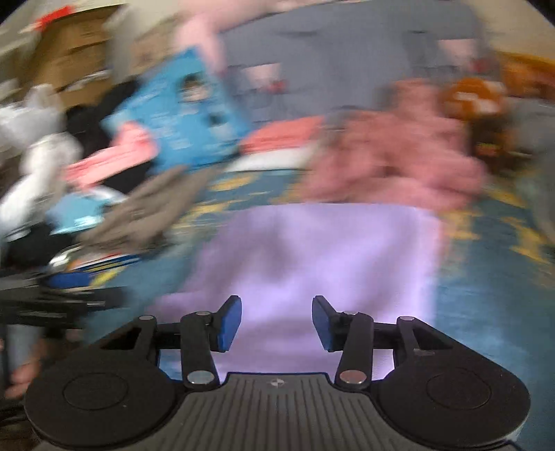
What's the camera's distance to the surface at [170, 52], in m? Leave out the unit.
0.84
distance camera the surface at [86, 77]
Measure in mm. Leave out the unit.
834
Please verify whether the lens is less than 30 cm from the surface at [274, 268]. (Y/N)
Y.
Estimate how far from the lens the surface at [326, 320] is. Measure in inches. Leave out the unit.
4
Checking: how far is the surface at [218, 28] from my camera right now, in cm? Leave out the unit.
66
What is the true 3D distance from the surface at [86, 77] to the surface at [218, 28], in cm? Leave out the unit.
79
